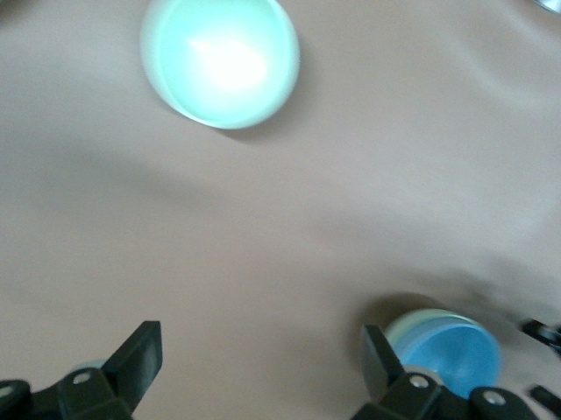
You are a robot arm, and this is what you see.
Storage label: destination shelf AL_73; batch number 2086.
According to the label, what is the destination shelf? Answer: AL_73
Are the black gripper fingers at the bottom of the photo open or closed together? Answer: The gripper fingers are open, with a wide gap between them.
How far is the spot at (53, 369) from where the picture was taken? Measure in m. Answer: 0.427 m
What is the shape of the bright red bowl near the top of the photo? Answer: The bowl near the top is round, but it is pale turquoise-green rather than red.
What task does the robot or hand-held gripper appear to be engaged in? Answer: It appears to be handling or arranging bowls on a plain, light-coloured surface.
